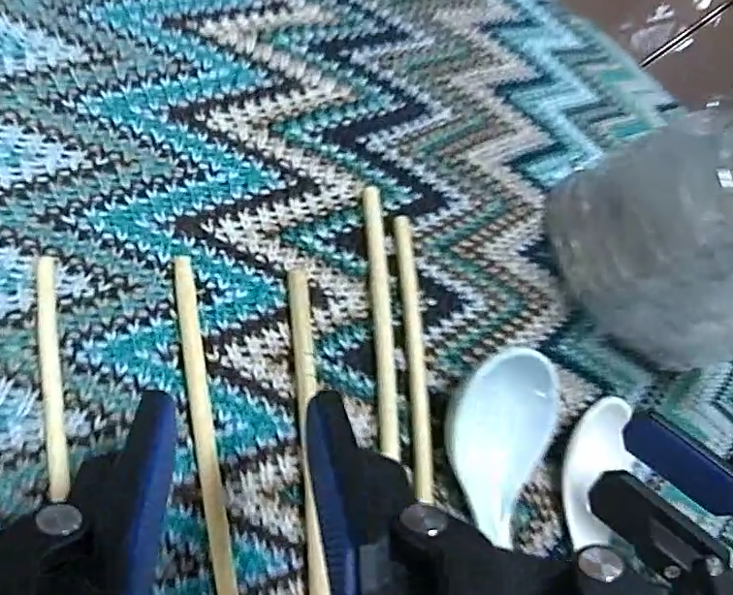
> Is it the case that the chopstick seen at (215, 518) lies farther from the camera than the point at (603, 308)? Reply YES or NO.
NO
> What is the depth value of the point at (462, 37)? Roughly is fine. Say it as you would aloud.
two hundred sixty-nine millimetres
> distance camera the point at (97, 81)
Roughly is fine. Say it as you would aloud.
one hundred sixty-seven millimetres
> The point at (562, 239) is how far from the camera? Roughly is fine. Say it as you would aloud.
two hundred fifty-one millimetres
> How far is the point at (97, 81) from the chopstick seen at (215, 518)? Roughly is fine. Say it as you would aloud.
one hundred thirty-nine millimetres
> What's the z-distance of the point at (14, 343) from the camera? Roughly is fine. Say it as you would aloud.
one hundred thirty-six millimetres
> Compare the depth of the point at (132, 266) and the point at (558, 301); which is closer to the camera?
the point at (132, 266)
